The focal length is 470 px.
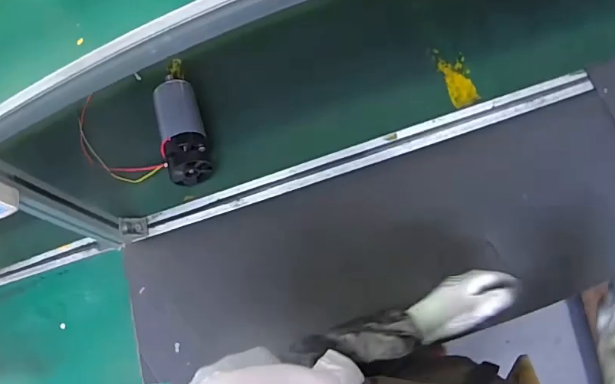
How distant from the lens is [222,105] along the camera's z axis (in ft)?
2.803

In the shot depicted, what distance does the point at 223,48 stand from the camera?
2.936 feet

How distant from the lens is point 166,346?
29.39 inches

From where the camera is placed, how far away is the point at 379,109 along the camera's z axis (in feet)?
2.595

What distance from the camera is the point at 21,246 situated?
0.900m

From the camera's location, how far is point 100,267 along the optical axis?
0.829 metres

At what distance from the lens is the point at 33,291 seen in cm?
85.5

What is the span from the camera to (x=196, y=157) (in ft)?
2.587
